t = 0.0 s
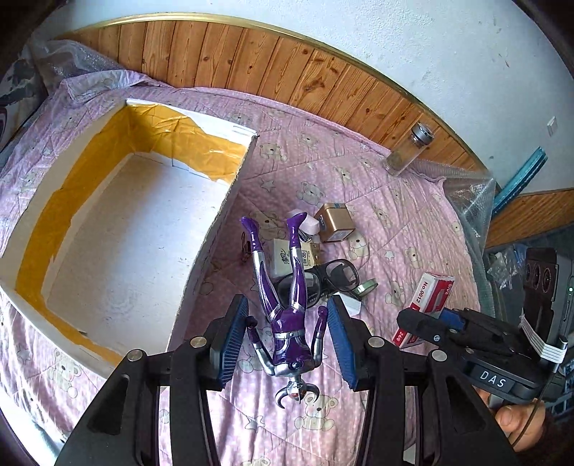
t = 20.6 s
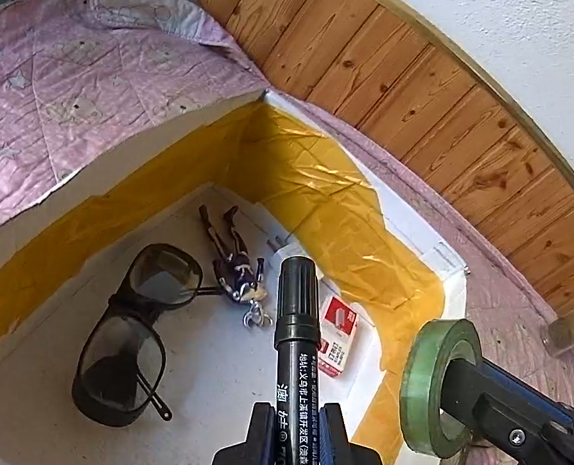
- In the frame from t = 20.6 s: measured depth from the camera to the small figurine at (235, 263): 32.2 cm
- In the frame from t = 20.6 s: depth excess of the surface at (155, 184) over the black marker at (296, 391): 15.2 cm
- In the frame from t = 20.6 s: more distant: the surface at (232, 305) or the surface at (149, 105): the surface at (149, 105)
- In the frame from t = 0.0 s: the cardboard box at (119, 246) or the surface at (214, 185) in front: the cardboard box at (119, 246)
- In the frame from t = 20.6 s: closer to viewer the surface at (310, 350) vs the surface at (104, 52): the surface at (310, 350)
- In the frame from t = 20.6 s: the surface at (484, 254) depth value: 65.7 cm
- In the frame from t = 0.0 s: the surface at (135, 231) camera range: 26.1 cm
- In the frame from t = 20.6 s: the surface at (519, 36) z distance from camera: 46.1 cm
